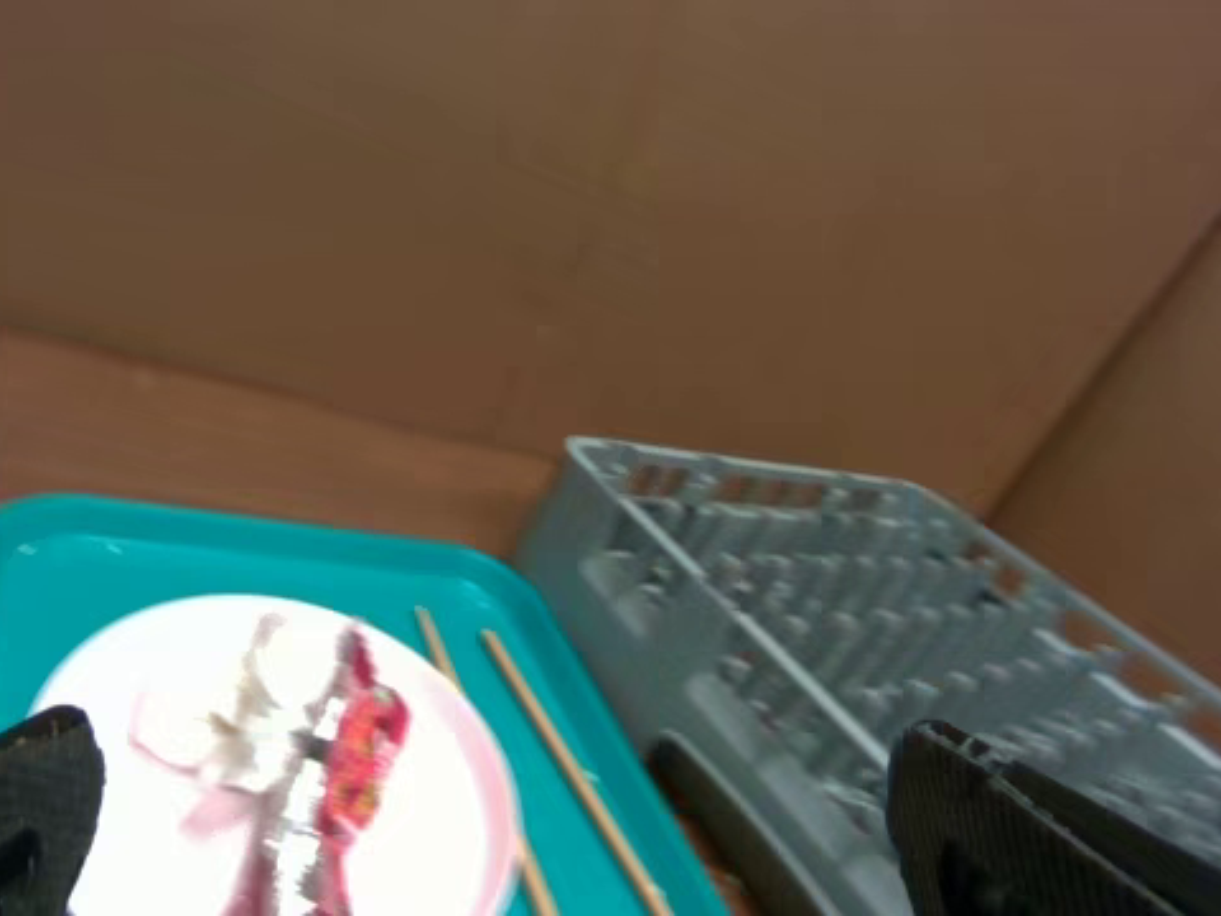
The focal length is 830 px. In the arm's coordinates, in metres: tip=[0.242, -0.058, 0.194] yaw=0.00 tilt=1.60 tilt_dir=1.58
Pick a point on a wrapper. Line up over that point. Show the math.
Wrapper: pixel (339, 767)
Going straight down, the gripper lands: below the picture
Error right in the picture: about 0.012 m
Error up in the picture: about 0.156 m
Picture right, in the arm's axes = (cos(yaw), sin(yaw)) = (cos(0.00), sin(0.00)) = (1.000, 0.000)
Picture up, in the arm's axes = (-sin(yaw), cos(yaw)) = (0.000, 1.000)
Move = error right * picture right + error up * picture up = 0.012 * (1.000, 0.000) + 0.156 * (0.000, 1.000) = (0.012, 0.156) m
Target = tip + move = (0.242, -0.058) + (0.012, 0.156) = (0.254, 0.098) m
Length of the move = sqrt(0.012^2 + 0.156^2) = 0.156 m
Already lined up (within 0.02 m)? 0.156 >= 0.02, so no
